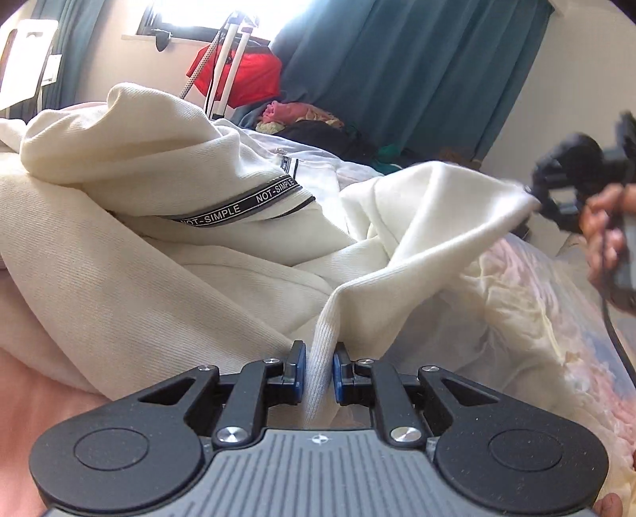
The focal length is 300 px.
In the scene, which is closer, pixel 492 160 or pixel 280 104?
pixel 280 104

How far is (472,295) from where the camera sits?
0.387 metres

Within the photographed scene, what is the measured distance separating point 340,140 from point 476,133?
1.224 meters

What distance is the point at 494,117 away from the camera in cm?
155.3

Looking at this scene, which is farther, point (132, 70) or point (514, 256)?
point (132, 70)

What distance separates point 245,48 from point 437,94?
3.691ft

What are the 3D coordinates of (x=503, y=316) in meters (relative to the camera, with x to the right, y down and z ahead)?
(0.272, 0.058, 0.381)

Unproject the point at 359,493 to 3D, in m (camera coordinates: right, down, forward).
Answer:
(0.007, 0.039, 0.044)

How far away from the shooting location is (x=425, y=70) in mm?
1306

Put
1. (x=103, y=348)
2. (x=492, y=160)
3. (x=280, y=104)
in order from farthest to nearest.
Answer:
(x=492, y=160), (x=280, y=104), (x=103, y=348)

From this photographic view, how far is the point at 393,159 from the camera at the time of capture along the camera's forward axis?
4.068ft

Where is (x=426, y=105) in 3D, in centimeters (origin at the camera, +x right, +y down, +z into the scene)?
(60.7, -98.6, 142.1)

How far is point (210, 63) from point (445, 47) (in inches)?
50.33

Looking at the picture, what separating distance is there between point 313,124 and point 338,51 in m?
0.569

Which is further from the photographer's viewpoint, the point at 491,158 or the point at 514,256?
the point at 491,158

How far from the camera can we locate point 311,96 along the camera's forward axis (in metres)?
1.294

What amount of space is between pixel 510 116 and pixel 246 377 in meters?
2.281

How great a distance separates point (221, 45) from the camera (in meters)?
0.790

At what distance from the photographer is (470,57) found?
1.257 m

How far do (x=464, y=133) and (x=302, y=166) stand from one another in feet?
5.415

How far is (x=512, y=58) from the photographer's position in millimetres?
1251

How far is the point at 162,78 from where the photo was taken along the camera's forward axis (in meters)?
1.104

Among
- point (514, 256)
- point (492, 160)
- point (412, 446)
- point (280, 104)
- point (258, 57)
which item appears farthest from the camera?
point (492, 160)
